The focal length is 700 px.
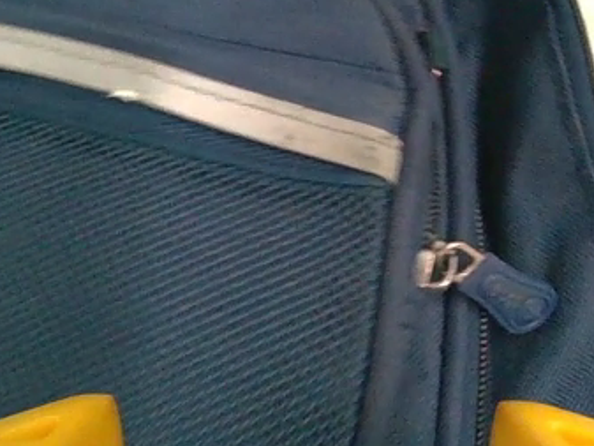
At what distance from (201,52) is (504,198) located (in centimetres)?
7.5

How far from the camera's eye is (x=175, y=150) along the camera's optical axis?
0.447 ft

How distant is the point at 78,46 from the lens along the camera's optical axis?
139 mm

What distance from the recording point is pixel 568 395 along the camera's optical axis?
0.144 meters

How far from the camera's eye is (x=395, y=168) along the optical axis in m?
0.136

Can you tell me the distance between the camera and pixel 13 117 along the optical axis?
5.54 inches

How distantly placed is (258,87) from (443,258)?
5.0 centimetres

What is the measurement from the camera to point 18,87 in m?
0.140

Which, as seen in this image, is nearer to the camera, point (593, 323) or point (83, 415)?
point (83, 415)

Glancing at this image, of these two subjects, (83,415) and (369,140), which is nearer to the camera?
(83,415)

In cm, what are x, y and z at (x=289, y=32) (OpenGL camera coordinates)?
(-0.1, 4.0, -14.5)

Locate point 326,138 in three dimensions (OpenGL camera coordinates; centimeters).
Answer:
(0.6, 1.7, -13.6)

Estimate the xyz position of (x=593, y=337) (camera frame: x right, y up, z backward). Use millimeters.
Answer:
(62, -24, -147)

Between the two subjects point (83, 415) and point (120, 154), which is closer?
point (83, 415)

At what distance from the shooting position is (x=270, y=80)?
138 mm

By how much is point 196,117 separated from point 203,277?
0.105 feet

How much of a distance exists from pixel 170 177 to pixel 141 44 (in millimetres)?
28

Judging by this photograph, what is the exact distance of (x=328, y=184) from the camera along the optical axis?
0.441ft

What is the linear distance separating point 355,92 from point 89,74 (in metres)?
0.054

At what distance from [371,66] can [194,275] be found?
0.185 ft

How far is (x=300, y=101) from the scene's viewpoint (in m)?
0.137
